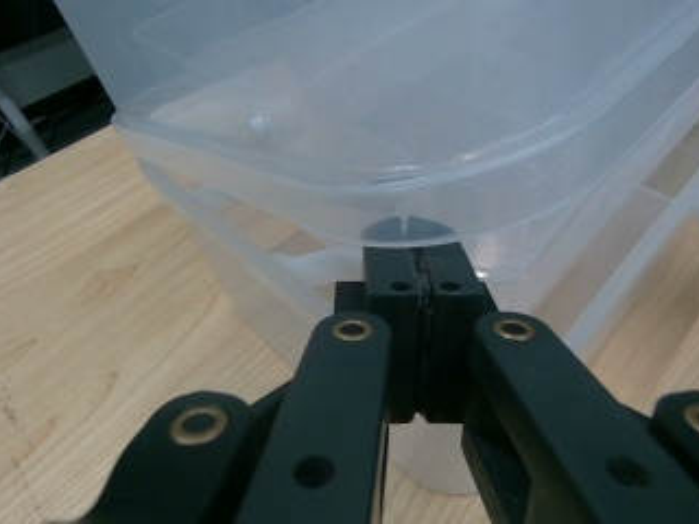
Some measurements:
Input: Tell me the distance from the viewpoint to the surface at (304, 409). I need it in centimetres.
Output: The surface at (304, 409) sits about 6.1 cm away.
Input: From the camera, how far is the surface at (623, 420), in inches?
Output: About 2.2 in.
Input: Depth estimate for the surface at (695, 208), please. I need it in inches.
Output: Roughly 5.9 in.
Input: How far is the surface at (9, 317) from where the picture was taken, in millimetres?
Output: 285 mm or so.
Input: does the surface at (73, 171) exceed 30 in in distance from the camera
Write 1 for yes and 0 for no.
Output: 0
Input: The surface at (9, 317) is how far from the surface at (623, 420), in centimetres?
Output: It comes to 32.7 cm.
